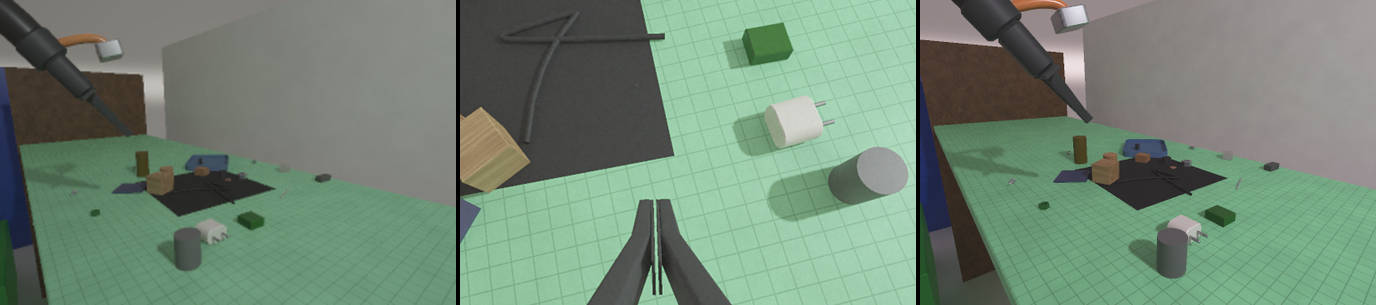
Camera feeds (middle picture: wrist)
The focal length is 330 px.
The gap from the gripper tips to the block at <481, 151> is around 7.7 in.
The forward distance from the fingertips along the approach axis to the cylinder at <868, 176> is 4.6 in.
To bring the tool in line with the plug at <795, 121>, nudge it right.
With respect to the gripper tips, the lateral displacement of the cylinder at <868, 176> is 6.4 in right.
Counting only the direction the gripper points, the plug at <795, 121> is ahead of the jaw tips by 6.6 in.
